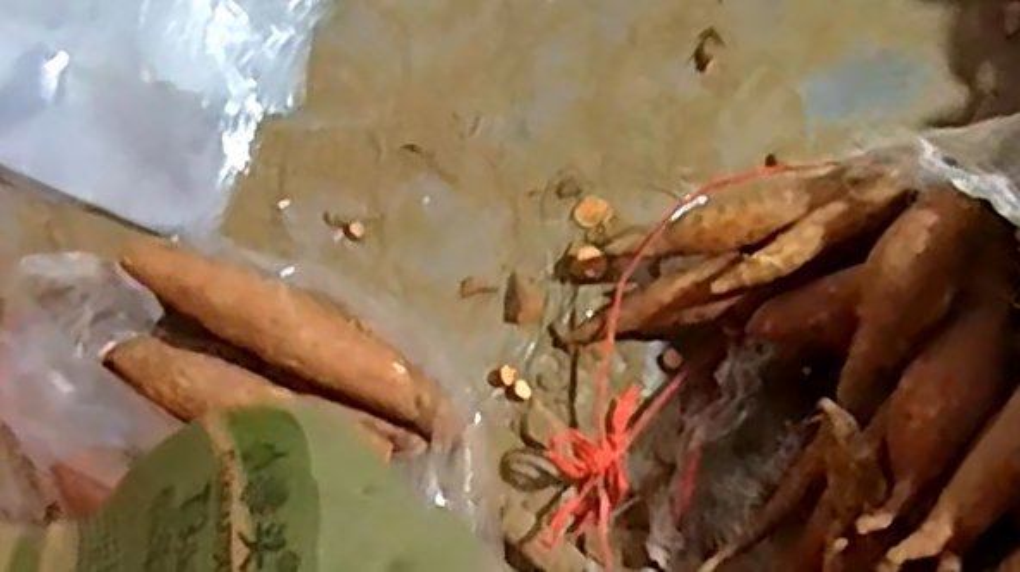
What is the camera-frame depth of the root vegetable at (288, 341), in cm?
50.7
